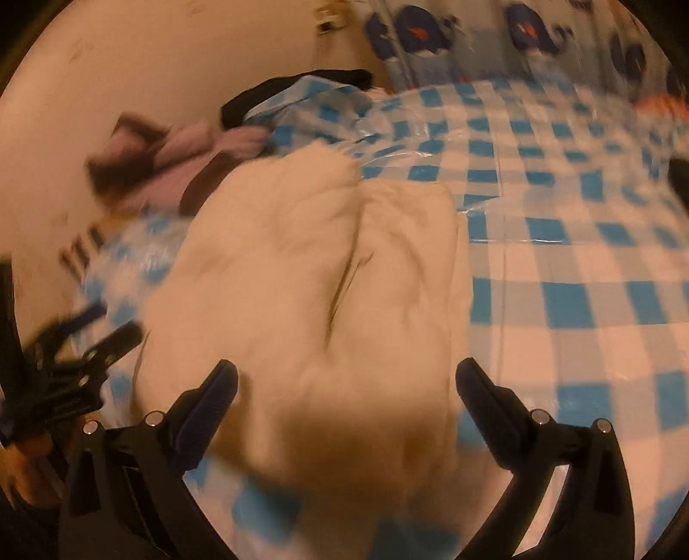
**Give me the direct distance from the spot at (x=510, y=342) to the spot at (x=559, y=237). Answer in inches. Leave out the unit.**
6.8

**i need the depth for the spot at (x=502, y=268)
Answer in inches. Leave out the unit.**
9.8

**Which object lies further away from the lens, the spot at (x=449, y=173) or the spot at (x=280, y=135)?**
spot at (x=280, y=135)

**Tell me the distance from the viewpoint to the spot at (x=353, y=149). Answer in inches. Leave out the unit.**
22.6

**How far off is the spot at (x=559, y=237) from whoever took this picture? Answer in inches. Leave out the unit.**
9.6

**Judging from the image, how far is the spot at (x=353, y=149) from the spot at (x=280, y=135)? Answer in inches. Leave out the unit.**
7.2

